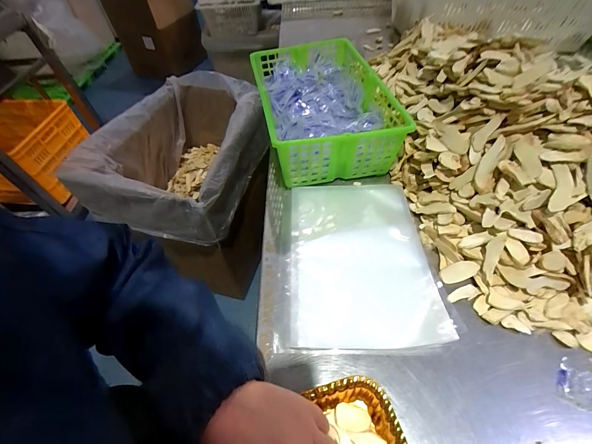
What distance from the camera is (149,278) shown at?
0.967 feet

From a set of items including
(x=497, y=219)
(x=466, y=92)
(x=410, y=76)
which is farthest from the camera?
(x=410, y=76)

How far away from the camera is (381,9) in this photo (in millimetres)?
999

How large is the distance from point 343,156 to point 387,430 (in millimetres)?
349

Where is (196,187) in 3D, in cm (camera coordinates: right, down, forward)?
(-39.4, -13.5, 111.2)

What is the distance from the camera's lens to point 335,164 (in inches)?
17.90

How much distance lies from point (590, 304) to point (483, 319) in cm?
12.5

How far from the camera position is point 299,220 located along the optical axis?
1.431 feet

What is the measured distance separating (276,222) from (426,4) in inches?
26.76

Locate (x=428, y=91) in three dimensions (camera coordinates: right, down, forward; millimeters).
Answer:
(227, -224, 483)

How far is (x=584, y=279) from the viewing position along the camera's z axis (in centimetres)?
33.6

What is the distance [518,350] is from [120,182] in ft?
2.791

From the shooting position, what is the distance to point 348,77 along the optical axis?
573mm

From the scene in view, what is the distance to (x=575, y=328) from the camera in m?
0.327

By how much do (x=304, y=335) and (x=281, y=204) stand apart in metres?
0.219

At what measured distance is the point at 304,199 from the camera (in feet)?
1.533

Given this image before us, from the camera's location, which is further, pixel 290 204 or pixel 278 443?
pixel 290 204

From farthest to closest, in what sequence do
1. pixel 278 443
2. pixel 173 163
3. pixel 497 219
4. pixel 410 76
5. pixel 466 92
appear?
pixel 173 163
pixel 410 76
pixel 466 92
pixel 497 219
pixel 278 443

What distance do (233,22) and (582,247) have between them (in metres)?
2.093

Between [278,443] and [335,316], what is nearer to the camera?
[278,443]

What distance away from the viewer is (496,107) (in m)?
0.379

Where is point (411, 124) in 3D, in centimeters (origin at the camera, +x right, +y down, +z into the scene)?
(16.7, -14.1, 40.7)

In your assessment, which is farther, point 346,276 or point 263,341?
point 346,276
